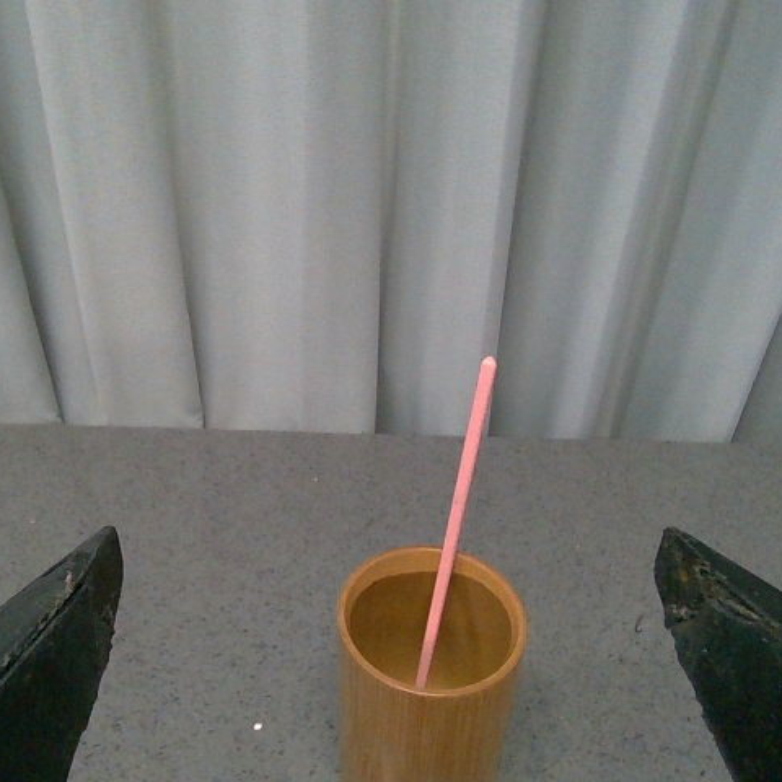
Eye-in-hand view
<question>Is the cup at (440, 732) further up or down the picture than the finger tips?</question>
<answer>down</answer>
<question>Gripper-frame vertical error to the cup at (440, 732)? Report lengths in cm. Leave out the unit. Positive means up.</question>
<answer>-18.0</answer>
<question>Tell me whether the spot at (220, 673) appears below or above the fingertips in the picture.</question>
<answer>below</answer>
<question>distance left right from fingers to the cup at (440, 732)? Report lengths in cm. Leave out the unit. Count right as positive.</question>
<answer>4.0</answer>
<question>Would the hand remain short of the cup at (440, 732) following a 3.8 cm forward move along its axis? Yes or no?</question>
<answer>yes</answer>
